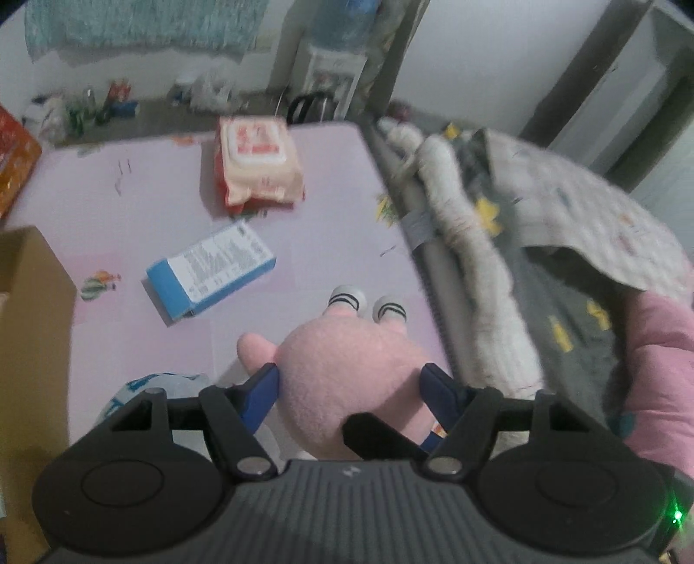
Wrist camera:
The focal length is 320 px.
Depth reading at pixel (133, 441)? 0.058m.
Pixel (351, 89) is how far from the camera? 1.298m.
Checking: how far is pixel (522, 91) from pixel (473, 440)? 2.382m.
